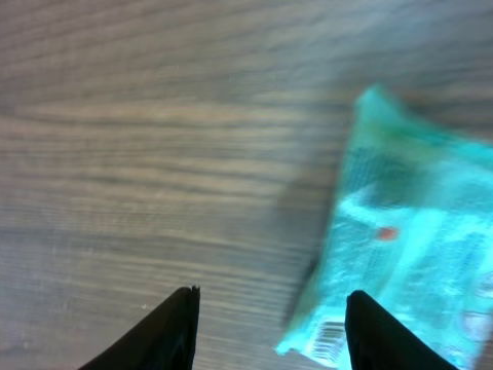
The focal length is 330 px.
(1) Determine the axial distance between the fingertips and the teal packet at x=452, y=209.
Options: 44 millimetres | 23 millimetres
Solution: 44 millimetres
(2) To aim straight at the teal packet, how far up or down in the gripper's frame should the gripper travel?
Solution: up: 7 millimetres
(3) Determine if the teal packet is positioned left of the end effector.
Options: No | Yes
Solution: No
